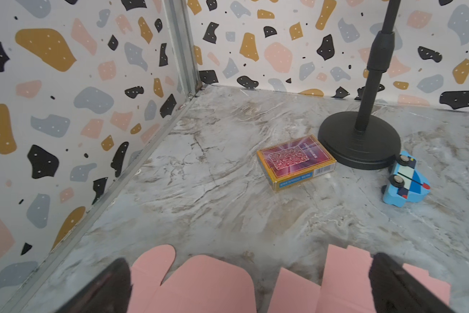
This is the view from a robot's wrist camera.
<question>Relative to my fingertips, how far to the side is the blue toy?</question>
<answer>right: 18.7 centimeters</answer>
<question>How far does the TCP still need to travel forward to reach the level of the blue toy?</question>
<answer>about 16.1 centimeters</answer>
